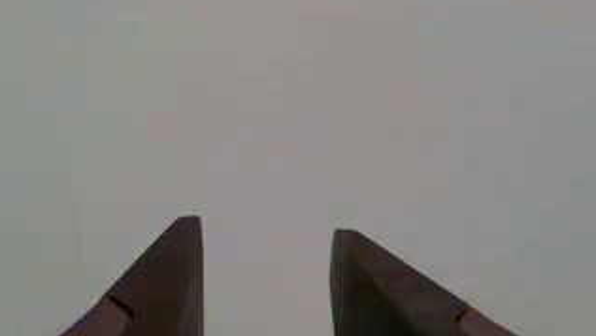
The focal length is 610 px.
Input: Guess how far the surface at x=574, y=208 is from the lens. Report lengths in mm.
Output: 323 mm.
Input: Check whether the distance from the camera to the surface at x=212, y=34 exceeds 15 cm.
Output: Yes.
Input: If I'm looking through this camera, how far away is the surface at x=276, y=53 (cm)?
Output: 32.5 cm.
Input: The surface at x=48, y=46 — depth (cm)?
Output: 29.7 cm.
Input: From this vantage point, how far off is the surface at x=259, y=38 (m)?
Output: 0.326 m.
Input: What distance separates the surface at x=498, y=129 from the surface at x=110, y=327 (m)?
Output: 0.298 m.
